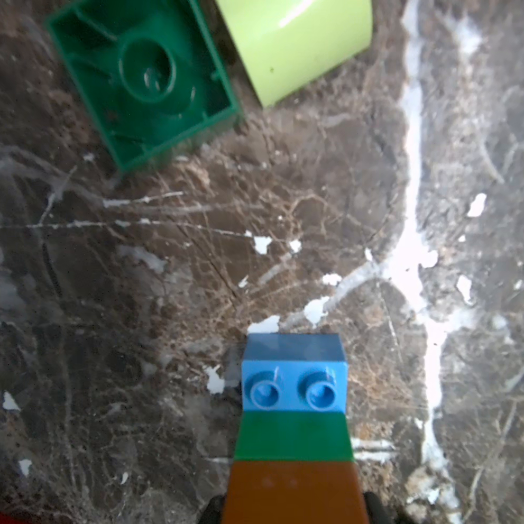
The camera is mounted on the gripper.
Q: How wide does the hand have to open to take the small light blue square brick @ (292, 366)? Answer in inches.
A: 1.2 in
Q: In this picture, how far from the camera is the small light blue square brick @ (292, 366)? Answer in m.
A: 0.104 m
